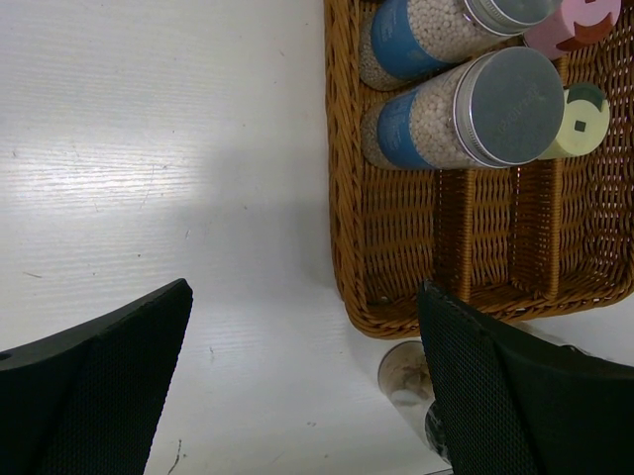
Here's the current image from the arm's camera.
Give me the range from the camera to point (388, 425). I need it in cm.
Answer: The depth is 38.9 centimetres.
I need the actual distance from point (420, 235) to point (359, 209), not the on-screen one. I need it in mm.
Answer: I'd say 100 millimetres.
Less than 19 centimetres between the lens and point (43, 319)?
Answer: no
